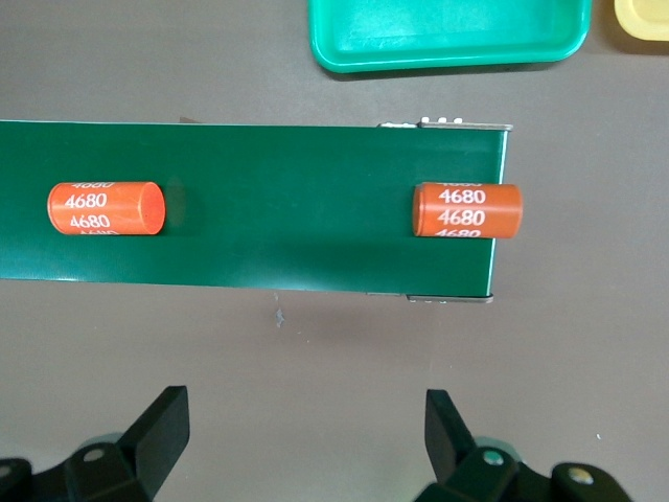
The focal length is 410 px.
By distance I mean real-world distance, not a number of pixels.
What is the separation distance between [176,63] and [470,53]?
0.291 metres

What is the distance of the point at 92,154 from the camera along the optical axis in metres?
0.360

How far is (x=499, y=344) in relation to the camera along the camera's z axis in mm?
462

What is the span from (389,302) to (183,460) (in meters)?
0.341

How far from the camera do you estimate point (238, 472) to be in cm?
52.1

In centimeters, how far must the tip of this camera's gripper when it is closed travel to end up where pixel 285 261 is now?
21.8

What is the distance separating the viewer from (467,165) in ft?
1.151

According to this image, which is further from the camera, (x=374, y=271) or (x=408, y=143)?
(x=374, y=271)

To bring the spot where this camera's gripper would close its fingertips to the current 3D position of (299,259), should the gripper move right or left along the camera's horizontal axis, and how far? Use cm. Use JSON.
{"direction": "left", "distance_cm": 2.4}

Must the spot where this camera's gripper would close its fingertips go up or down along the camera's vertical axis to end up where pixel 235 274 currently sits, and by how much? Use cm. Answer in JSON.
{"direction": "up", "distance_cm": 3.9}

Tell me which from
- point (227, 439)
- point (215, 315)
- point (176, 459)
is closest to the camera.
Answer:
point (176, 459)

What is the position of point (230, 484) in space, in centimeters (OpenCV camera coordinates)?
(-14.0, 30.4, 52.6)

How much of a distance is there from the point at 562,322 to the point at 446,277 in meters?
0.181

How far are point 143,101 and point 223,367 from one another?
0.310m

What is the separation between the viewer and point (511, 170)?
41.6cm

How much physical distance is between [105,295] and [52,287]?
0.209 ft

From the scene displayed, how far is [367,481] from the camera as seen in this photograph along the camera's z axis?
1.688 ft

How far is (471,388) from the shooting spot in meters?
0.476

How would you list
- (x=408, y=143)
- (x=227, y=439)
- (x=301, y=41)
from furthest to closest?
(x=227, y=439)
(x=301, y=41)
(x=408, y=143)

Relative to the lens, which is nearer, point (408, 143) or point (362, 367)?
point (408, 143)

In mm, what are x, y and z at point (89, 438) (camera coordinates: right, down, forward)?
(-321, 241, 519)

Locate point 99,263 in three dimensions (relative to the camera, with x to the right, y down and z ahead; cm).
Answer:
(-22.5, 1.0, 38.0)

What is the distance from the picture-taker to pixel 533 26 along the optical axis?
1.252 ft

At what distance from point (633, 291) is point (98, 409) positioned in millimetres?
651

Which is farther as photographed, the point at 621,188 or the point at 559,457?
the point at 559,457

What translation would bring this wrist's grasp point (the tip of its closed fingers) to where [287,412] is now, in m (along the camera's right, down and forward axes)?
(-0.050, 0.137, 0.332)

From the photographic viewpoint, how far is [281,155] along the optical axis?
0.353m
